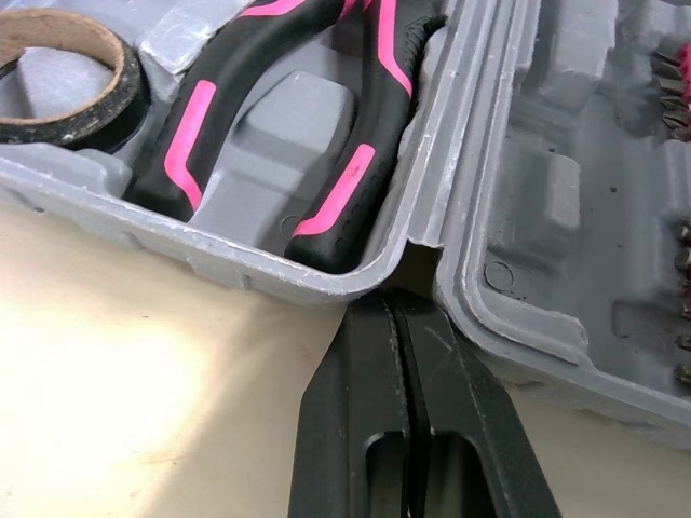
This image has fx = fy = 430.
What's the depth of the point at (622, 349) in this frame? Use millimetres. Approximately 102 mm.
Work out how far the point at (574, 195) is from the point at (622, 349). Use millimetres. They're about 39 mm apart.
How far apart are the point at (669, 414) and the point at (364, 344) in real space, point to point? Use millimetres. Close to 58 mm.
